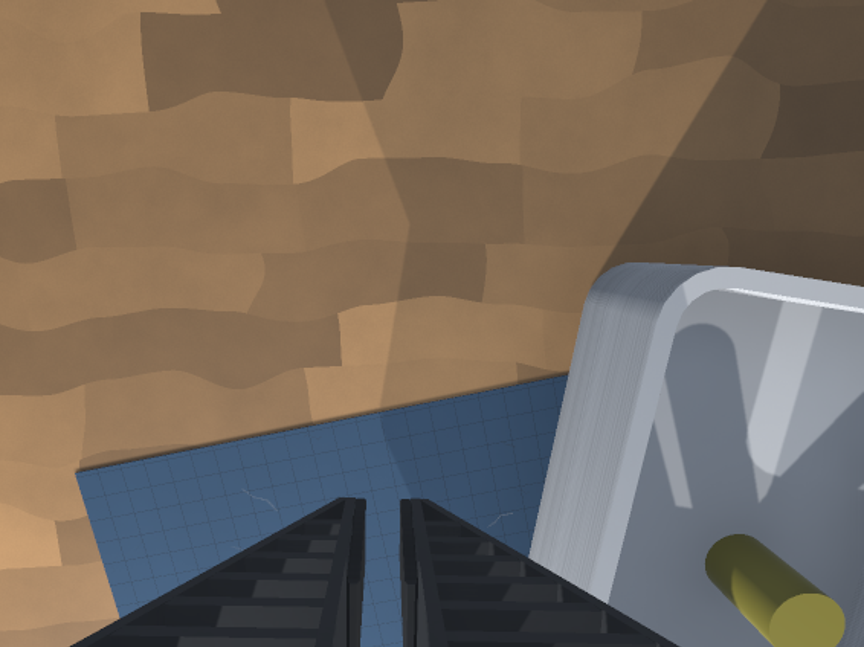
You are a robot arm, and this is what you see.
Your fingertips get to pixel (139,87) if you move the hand 11 cm left, 12 cm up and 18 cm forward.
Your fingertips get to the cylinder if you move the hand 16 cm right, 9 cm down and 12 cm forward.
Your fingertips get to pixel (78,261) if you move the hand 15 cm left, 5 cm up and 18 cm forward.
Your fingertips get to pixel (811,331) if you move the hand 20 cm right, 1 cm up and 17 cm forward.
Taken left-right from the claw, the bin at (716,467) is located 16 cm right.
